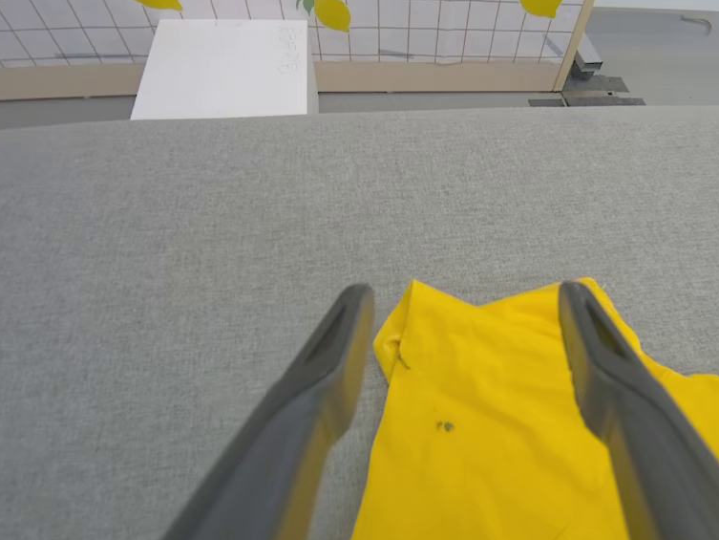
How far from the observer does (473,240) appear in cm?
26.1

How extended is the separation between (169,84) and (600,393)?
714 mm

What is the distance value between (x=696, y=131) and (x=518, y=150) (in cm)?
15.2

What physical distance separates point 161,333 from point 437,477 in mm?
145

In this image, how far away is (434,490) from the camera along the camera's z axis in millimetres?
190

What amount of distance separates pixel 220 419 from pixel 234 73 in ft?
1.901

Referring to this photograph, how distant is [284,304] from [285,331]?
1.5cm

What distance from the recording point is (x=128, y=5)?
0.718m

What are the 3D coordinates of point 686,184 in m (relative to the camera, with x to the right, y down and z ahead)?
(0.222, -0.059, 0.283)

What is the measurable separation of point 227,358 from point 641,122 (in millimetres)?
327

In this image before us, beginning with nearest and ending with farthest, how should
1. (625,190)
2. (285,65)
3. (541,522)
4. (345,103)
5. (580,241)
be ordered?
(541,522) < (580,241) < (625,190) < (285,65) < (345,103)

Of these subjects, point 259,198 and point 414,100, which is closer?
point 259,198

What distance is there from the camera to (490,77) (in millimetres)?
846

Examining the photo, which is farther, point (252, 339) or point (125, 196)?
point (125, 196)

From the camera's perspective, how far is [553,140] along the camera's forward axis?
31.0cm

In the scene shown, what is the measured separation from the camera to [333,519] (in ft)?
0.631

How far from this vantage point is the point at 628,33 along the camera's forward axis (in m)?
0.981

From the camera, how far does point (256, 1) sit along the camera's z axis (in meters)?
0.717

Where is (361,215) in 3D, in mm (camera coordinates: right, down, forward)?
(2, -32, 275)

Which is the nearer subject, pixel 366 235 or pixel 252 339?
pixel 252 339

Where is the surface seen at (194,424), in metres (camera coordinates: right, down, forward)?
(-0.070, 0.067, 0.216)

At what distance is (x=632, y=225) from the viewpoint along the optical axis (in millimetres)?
263

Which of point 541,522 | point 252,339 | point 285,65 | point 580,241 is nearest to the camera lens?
point 541,522
